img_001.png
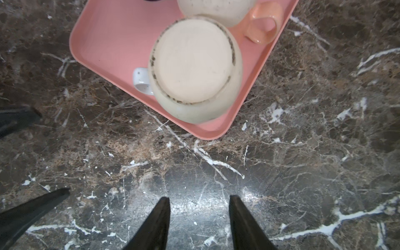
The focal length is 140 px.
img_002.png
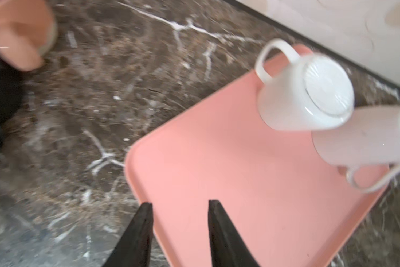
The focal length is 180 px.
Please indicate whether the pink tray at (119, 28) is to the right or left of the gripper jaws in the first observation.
left
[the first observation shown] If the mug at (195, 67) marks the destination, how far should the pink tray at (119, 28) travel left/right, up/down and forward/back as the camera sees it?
right: 122 millimeters, then down: 97 millimeters, then back: 107 millimeters
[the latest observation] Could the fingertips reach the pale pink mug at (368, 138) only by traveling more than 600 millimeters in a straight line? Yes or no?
no
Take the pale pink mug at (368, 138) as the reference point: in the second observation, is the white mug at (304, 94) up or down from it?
up
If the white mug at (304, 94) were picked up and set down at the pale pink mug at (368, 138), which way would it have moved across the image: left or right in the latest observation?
right
